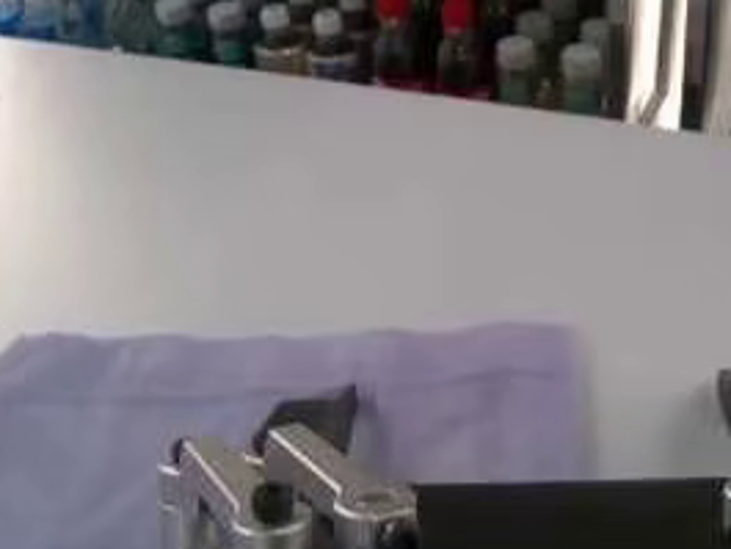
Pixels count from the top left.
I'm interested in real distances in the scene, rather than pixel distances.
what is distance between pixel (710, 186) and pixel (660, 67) 47.4cm.
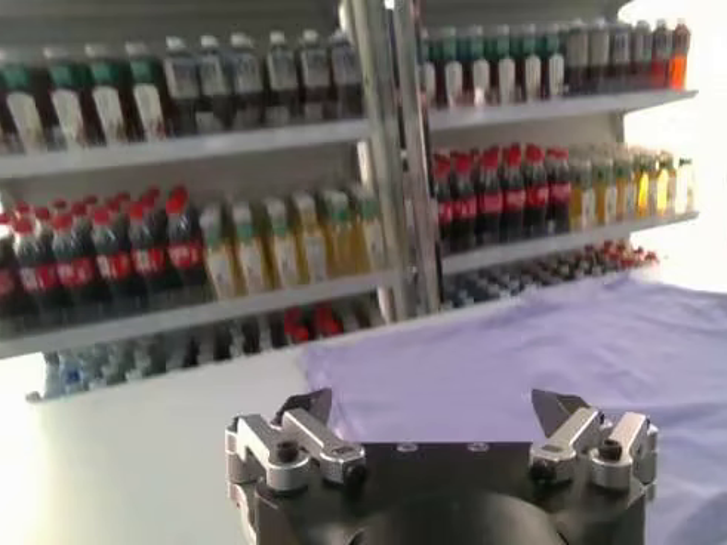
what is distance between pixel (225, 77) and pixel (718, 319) 68.7cm.
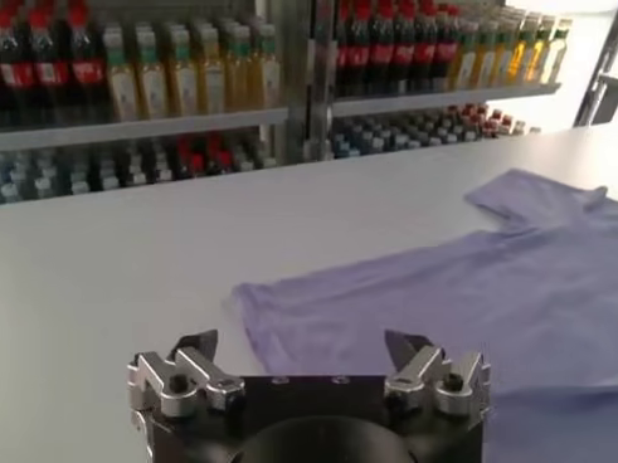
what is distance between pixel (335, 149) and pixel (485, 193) 78.4cm.
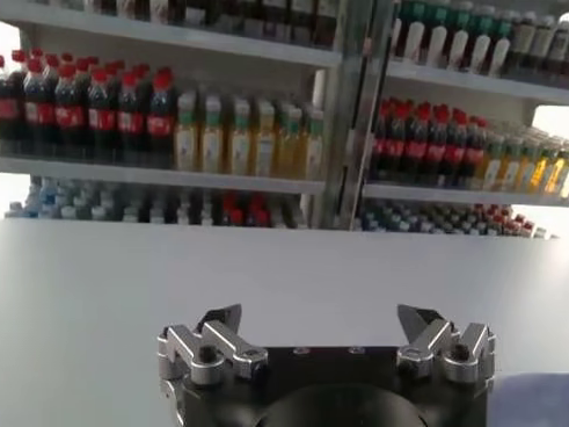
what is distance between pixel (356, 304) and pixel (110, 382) 25.8cm.
